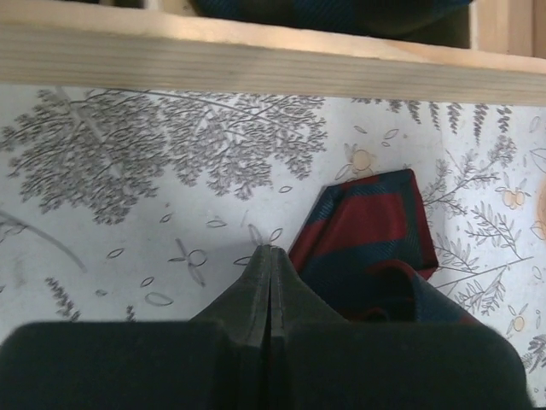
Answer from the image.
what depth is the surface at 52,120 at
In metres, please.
Somewhere near 0.123 metres.
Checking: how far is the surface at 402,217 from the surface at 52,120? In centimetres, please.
~14.4 centimetres
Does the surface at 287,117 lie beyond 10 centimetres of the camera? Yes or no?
yes
